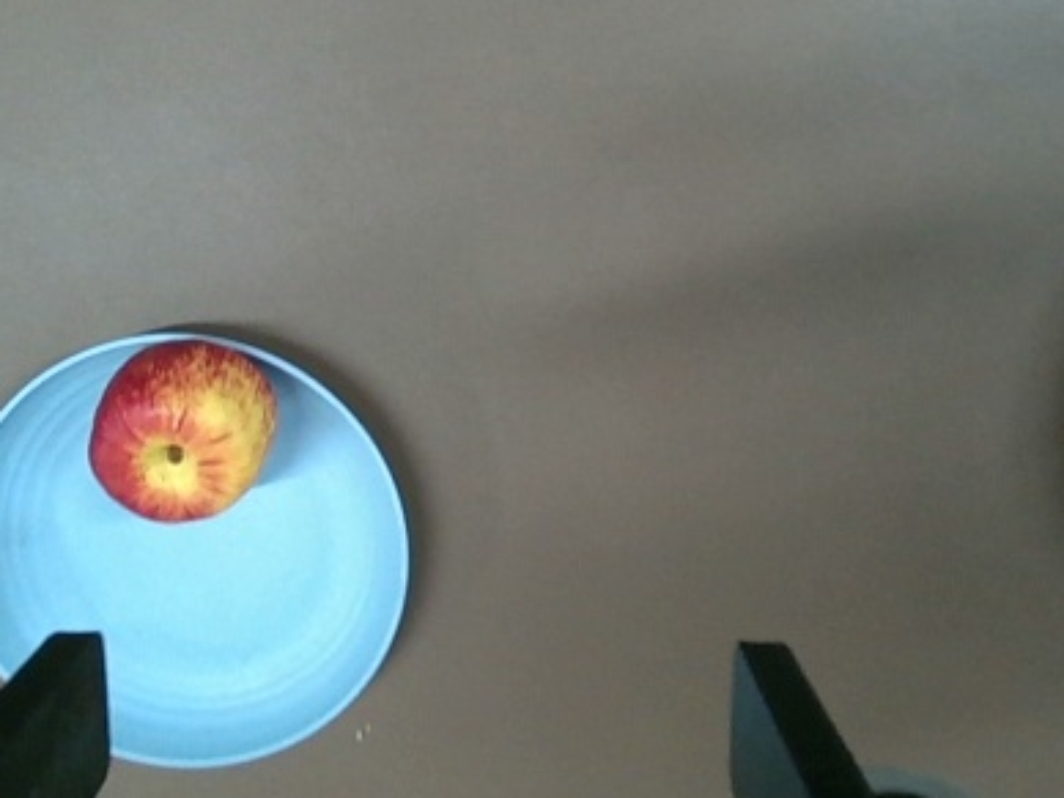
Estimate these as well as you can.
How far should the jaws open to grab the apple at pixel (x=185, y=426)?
7cm
